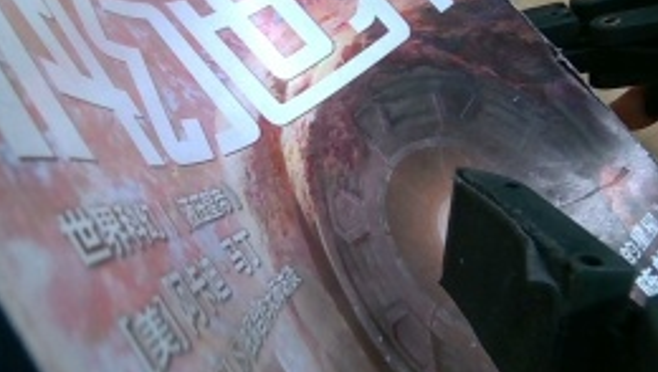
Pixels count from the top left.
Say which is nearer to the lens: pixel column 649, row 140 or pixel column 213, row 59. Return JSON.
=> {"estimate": "pixel column 213, row 59"}
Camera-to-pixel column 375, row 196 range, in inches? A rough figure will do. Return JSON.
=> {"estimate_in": 5}
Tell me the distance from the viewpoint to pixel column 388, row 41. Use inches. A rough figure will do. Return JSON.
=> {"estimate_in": 6}
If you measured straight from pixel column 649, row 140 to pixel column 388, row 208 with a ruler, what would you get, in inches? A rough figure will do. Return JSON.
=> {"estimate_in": 8}
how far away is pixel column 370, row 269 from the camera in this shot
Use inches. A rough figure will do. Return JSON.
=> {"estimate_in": 5}
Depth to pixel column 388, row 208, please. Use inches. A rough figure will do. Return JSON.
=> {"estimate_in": 5}
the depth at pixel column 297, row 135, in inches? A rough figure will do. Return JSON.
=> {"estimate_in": 5}
